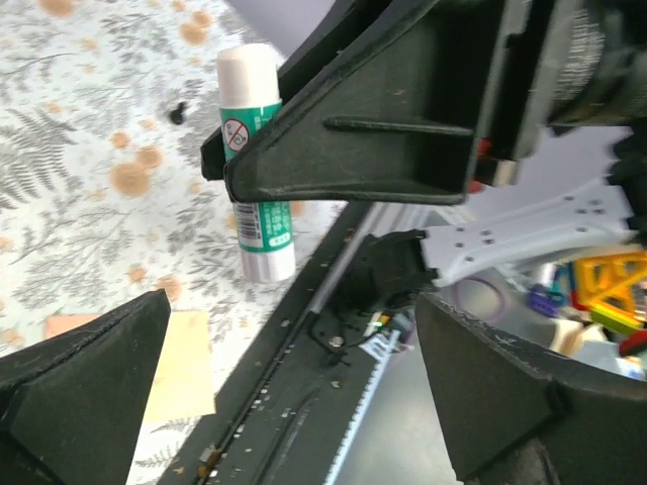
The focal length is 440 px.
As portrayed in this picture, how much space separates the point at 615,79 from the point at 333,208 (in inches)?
19.70

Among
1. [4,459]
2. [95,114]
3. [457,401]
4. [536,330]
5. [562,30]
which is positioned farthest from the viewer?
[536,330]

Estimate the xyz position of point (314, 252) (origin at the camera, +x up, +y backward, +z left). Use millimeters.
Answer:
(-14, -616, 13)

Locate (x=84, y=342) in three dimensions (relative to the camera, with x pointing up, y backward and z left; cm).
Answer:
(-2.2, -9.2, 5.3)

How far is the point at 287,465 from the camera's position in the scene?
1.557 feet

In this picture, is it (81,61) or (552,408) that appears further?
(81,61)

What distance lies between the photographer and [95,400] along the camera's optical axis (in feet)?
0.30

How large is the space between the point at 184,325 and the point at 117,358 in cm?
38.9

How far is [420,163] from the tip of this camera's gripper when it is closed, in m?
0.07

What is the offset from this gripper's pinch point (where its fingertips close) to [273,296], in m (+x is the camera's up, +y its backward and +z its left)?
(-0.048, -0.402, 0.053)

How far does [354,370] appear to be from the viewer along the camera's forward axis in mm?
566

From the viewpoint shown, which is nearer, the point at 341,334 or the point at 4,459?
the point at 4,459

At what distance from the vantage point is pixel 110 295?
0.45 meters

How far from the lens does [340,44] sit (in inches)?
5.97

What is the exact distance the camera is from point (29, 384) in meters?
0.07

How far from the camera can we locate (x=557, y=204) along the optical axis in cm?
46.0

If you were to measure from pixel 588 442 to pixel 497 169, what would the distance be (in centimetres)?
10.4

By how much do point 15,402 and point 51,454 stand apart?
16 mm

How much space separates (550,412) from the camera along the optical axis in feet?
0.24

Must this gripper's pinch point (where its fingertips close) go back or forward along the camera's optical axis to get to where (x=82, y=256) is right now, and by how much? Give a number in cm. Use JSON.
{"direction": "forward", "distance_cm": 29.8}

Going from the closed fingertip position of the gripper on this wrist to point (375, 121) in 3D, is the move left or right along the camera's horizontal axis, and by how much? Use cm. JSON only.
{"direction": "right", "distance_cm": 2.8}

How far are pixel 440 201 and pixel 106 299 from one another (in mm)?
404

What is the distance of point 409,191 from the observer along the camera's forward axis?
0.15 m

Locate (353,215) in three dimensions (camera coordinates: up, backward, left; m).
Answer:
(0.042, -0.685, -0.045)

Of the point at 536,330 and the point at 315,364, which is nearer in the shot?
the point at 315,364

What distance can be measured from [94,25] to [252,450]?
0.57m

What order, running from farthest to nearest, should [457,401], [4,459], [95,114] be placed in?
[95,114], [457,401], [4,459]
